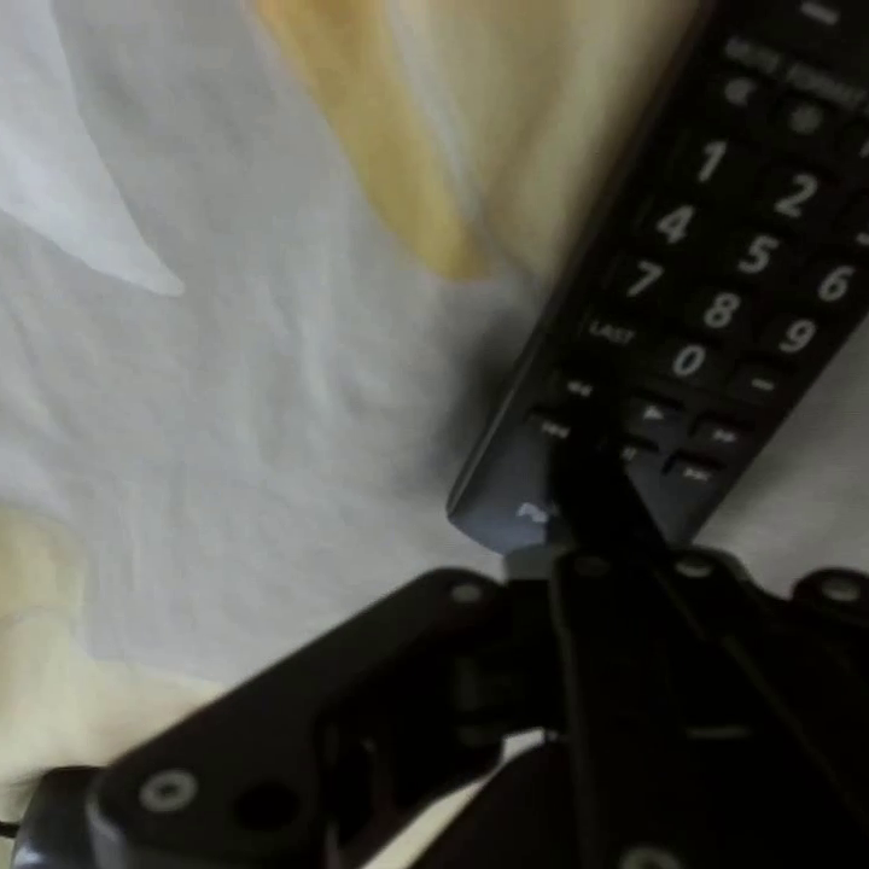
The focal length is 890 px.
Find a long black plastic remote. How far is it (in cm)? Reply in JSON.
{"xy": [843, 104], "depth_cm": 12.9}
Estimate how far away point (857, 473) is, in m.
0.169
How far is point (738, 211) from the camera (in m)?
0.139
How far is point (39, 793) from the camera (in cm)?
30.8
